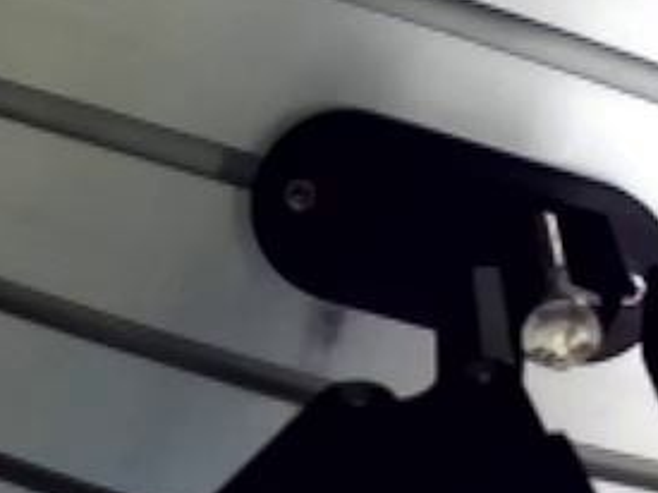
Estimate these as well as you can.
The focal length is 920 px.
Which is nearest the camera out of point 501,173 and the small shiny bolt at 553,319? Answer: small shiny bolt at 553,319
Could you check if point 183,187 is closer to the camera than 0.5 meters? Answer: yes
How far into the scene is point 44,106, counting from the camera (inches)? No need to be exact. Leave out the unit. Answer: 9
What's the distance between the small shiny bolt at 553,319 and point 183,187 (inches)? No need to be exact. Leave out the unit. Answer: 4
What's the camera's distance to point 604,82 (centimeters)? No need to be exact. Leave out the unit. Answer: 22
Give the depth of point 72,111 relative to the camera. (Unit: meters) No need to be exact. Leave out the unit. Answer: 0.23
